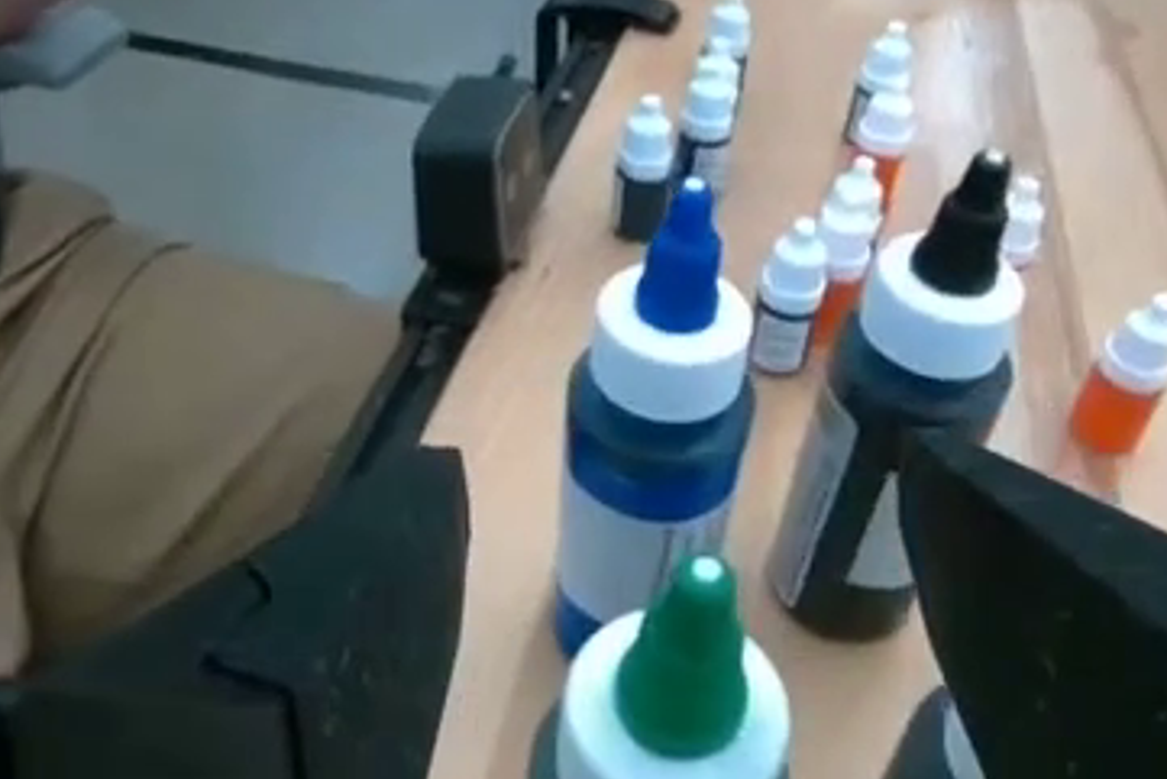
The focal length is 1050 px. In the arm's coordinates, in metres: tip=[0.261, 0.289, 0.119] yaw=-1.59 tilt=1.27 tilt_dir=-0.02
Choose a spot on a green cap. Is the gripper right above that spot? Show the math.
Green cap: at (680, 670)
Where the gripper would land: (668, 636)
Offset right in the picture ≈ 0.002 m
Offset up in the picture ≈ -0.003 m
Picture right, in the arm's axes = (cos(yaw), sin(yaw)) = (cos(-1.59), sin(-1.59)) = (-0.019, -1.000)
Picture up, in the arm's axes = (-sin(yaw), cos(yaw)) = (1.000, -0.019)
Move = offset right × picture right + offset up × picture up = 0.002 × (-0.019, -1.000) + (-0.003) × (1.000, -0.019) = (-0.003, -0.002) m
New position = tip + move = (0.261, 0.289) + (-0.003, -0.002) = (0.258, 0.287) m
Length of the move = √((-0.003)² + (-0.002)²) = 0.004 m
Lined up (within 0.02 m)? 0.004 < 0.02, so yes
